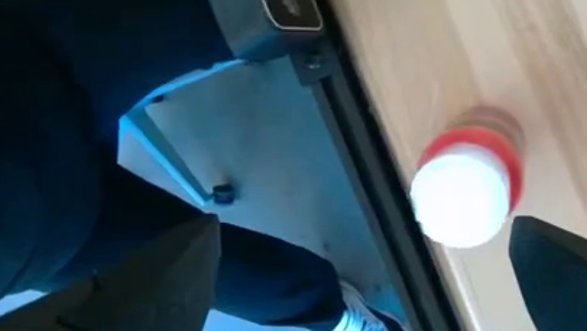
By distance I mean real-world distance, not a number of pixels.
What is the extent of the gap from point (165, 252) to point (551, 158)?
18.1 cm

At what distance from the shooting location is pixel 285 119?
47.08 inches

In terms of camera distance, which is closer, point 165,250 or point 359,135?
point 165,250

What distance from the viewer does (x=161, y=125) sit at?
140.2 cm

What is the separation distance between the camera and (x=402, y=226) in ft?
0.781

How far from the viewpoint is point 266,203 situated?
127.9 cm

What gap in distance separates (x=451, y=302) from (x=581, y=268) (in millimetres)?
176

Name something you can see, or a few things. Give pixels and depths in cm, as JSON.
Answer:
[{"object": "red white-capped bottle", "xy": [466, 192], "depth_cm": 12.5}]

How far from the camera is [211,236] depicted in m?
0.101

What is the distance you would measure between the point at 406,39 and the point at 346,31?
0.032 metres

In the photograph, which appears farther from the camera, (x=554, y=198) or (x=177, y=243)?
(x=554, y=198)

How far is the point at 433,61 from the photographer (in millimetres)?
217

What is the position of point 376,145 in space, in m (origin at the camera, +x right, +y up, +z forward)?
(0.043, 0.010, 0.239)

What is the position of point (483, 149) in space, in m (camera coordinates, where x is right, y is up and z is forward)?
(0.057, 0.005, 0.137)

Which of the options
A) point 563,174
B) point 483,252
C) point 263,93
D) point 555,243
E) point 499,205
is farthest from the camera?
point 263,93

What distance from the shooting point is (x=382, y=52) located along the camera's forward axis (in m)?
0.229

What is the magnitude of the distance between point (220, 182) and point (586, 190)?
1.187 meters

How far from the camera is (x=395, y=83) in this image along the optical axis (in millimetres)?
229
